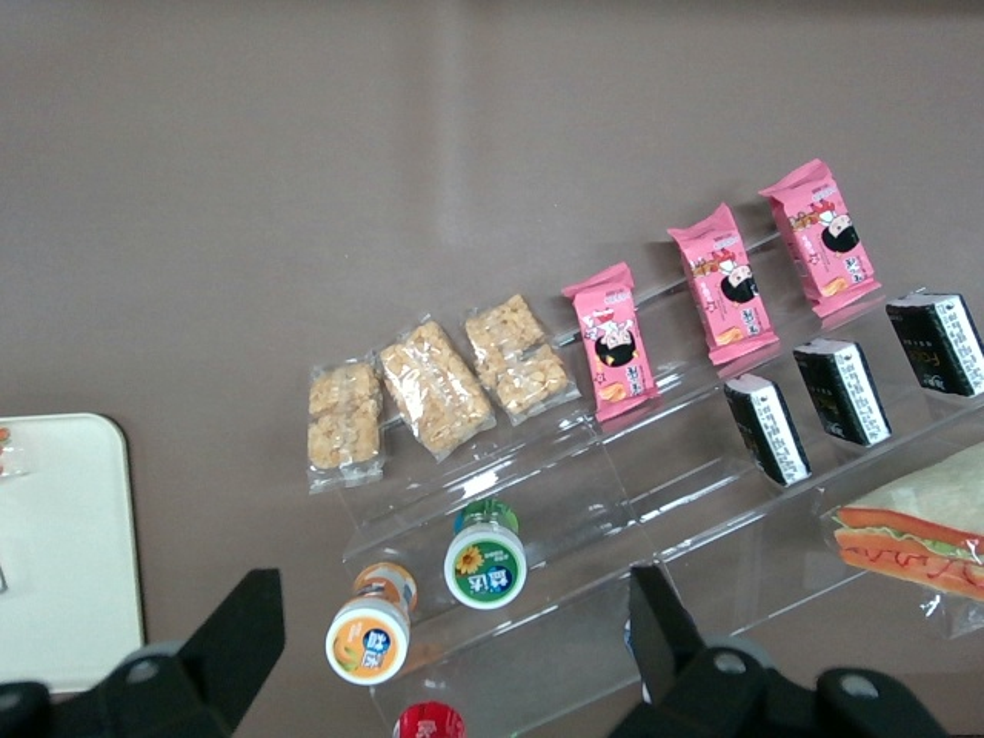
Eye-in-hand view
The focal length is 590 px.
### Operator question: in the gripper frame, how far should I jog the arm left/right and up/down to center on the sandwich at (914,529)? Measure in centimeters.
26.4 right / 7.1 down

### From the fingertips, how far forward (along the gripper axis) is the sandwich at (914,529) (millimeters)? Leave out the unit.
200

